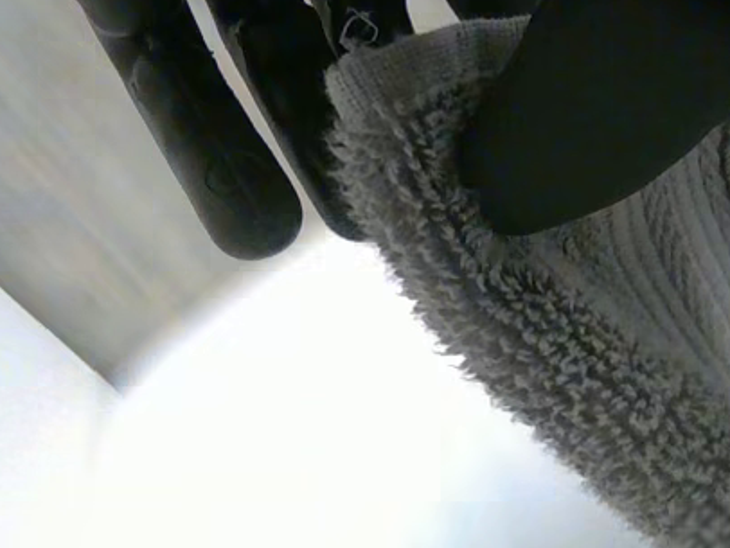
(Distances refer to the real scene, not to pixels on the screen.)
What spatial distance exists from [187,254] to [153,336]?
0.316 ft

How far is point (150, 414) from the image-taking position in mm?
657

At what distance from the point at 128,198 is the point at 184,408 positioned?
0.211 meters

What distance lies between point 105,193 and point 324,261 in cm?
21.5

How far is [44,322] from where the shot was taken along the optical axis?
2.368 ft

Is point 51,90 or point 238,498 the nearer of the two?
point 238,498

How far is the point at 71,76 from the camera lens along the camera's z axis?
643 mm

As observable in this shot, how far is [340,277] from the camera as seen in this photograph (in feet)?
2.106

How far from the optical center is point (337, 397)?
0.511 m

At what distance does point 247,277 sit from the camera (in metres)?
0.748

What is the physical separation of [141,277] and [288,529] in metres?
0.368

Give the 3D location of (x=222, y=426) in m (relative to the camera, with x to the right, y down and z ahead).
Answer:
(-0.110, 0.119, 0.571)

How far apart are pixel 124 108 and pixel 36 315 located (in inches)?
8.71

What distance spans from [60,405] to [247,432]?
0.681 ft

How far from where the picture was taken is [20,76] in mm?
635

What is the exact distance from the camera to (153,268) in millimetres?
726

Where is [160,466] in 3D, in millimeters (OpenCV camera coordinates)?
(-159, 151, 581)

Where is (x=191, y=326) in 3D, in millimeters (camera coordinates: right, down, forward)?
(-175, 53, 748)

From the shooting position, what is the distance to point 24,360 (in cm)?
65.1

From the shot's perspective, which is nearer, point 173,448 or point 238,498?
point 238,498
